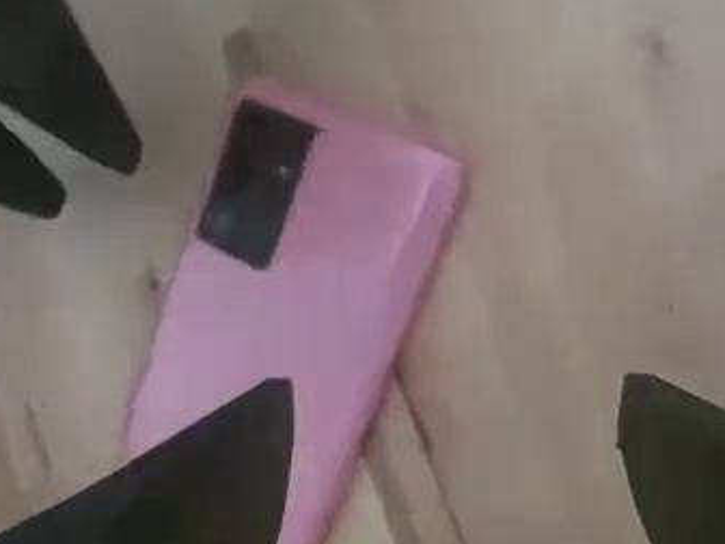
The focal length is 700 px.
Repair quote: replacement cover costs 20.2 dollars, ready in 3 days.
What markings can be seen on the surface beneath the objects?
It has wood grain with darker knots and streaks.
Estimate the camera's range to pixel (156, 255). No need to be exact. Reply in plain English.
Estimated at 0.22 meters.
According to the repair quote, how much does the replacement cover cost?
The replacement cover costs 20.2 dollars.
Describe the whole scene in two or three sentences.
A pink phone or phone case lies at an angle on a pale wooden surface, with its dark camera area facing up. Dark gripper parts reach in from the left, the bottom and the right edges of the view. The picture is rather blurry.
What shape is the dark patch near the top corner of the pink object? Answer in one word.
Rectangular
